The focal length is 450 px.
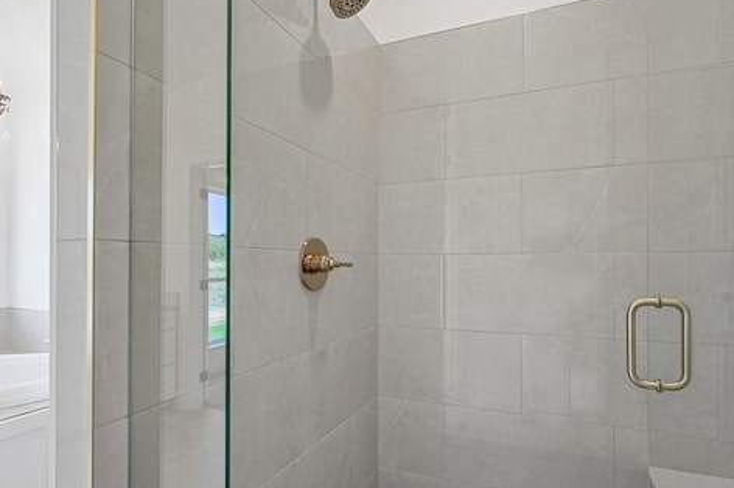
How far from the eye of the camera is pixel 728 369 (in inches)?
41.3

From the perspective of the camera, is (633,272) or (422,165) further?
(422,165)

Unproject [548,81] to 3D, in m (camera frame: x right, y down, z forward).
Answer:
(0.58, -0.52, 1.45)

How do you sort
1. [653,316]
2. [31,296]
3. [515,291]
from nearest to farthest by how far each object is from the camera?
[31,296] → [653,316] → [515,291]

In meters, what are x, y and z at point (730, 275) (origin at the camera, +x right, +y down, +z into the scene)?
(0.88, 0.08, 1.06)

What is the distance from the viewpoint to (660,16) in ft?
3.96

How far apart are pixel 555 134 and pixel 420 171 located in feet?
1.52

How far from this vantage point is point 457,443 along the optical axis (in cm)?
153

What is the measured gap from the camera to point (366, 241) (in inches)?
62.2

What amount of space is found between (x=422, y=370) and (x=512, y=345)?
0.33 meters

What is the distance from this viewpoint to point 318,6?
50.3 inches

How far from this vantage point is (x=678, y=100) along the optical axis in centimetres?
116

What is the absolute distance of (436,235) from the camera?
1.60m

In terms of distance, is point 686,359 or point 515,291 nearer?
point 686,359

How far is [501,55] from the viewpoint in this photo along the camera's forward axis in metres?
1.52

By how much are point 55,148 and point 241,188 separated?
403mm

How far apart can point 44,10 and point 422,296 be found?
1.29m

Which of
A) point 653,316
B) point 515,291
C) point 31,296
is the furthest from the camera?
point 515,291

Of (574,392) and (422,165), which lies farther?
(422,165)

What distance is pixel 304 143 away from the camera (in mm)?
1197

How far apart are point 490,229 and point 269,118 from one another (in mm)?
824

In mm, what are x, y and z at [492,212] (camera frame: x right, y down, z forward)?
(425, -105, 1513)

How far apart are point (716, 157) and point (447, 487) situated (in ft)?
4.25
